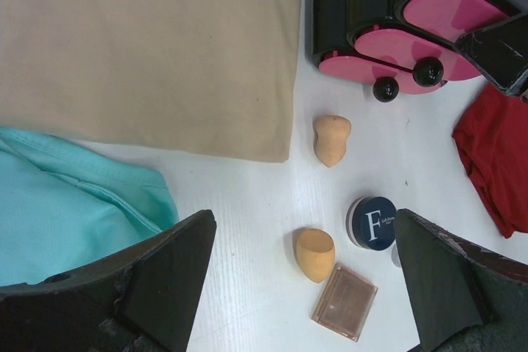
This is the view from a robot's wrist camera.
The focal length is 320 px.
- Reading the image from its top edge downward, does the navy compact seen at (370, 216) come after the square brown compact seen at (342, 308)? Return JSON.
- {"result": "no"}
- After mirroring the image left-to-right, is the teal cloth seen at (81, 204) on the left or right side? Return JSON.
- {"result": "right"}
